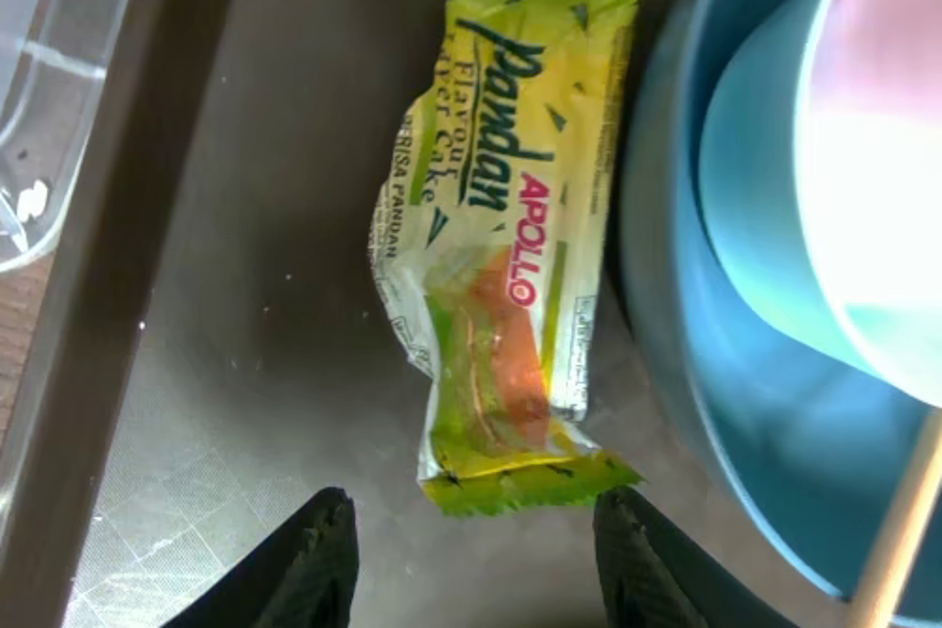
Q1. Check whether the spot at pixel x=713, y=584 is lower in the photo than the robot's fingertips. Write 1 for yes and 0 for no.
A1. 1.

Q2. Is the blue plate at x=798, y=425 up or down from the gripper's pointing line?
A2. Down.

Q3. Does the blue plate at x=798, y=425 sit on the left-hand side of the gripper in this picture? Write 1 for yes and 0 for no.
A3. 0

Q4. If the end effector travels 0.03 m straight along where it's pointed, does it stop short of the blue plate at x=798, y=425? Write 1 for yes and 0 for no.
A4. 1

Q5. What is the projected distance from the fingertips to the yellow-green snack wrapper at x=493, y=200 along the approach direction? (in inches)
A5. About 2.4 in.

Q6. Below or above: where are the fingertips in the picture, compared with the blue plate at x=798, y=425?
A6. Below.

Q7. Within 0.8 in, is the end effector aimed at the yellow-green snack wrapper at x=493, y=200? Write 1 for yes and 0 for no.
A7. 0

